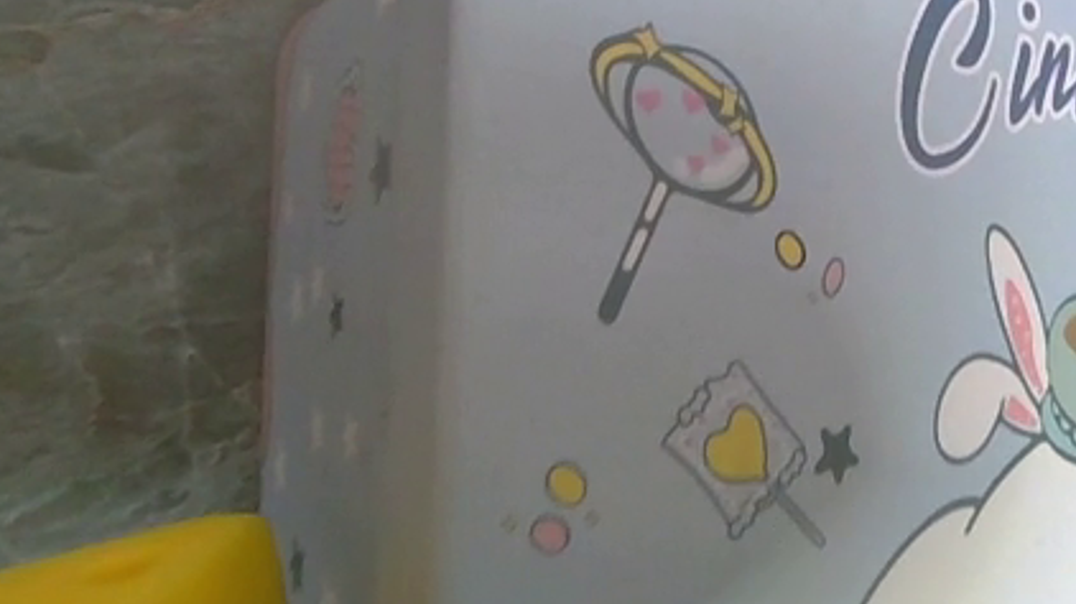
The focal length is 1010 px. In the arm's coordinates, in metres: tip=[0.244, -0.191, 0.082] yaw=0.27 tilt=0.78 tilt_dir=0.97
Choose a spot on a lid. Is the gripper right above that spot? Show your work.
Lid: pixel (898, 345)
Going straight down, the gripper lands at: (693, 564)
Offset right in the image ≈ 0.025 m
Offset up in the image ≈ 0.018 m
Image right, in the arm's axes = (cos(yaw), sin(yaw)) = (cos(0.27), sin(0.27)) = (0.964, 0.267)
Image up, in the arm's axes = (-sin(yaw), cos(yaw)) = (-0.267, 0.964)
Move = offset right × image right + offset up × image up = 0.025 × (0.964, 0.267) + 0.018 × (-0.267, 0.964) = (0.019, 0.024) m
New position = tip + move = (0.244, -0.191) + (0.019, 0.024) = (0.263, -0.167) m
Distance to move = √(0.019² + 0.024²) = 0.031 m
Lined up (within 0.02 m)? 0.031 ≥ 0.02, so no
